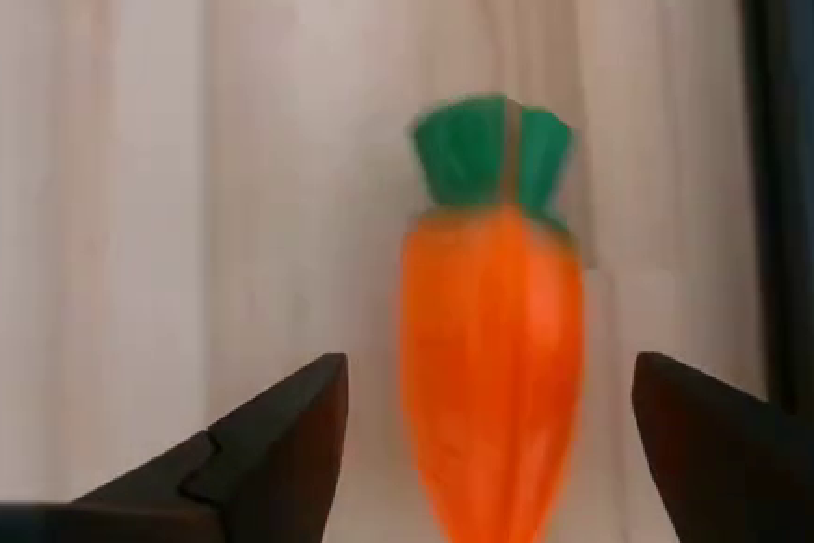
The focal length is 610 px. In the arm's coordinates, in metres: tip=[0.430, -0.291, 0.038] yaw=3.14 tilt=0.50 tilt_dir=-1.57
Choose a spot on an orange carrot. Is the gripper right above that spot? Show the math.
Orange carrot: at (491, 391)
Going straight down, the gripper lands at: (501, 376)
Offset right in the image ≈ -0.002 m
Offset up in the image ≈ -0.002 m
Image right, in the arm's axes = (cos(yaw), sin(yaw)) = (cos(3.14), sin(3.14)) = (-1.000, 0.002)
Image up, in the arm's axes = (-sin(yaw), cos(yaw)) = (-0.002, -1.000)
Move = offset right × image right + offset up × image up = -0.002 × (-1.000, 0.002) + (-0.002) × (-0.002, -1.000) = (0.002, 0.002) m
Target = tip + move = (0.430, -0.291) + (0.002, 0.002) = (0.432, -0.289) m
Length of the move = √(0.002² + 0.002²) = 0.003 m
Lined up (within 0.02 m)? 0.003 < 0.02, so yes
